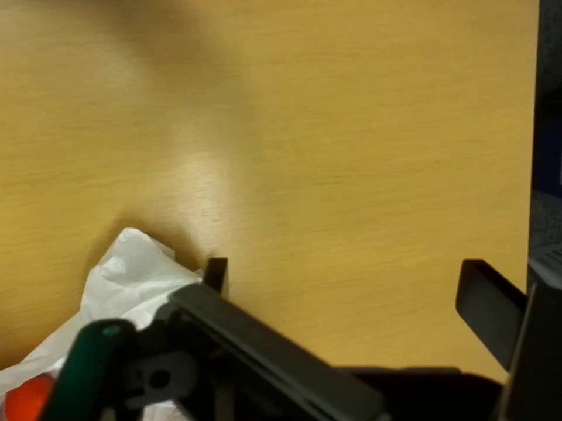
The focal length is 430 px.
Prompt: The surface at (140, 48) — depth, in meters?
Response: Maybe 0.376 m.

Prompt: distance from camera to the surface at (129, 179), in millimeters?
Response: Close to 399 mm.

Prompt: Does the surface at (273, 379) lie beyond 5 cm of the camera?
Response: Yes.

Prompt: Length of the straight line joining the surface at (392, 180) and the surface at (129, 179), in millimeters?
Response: Estimated: 276 mm.

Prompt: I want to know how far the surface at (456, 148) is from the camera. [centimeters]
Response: 48.9 cm or so.

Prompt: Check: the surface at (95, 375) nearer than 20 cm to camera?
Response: Yes.

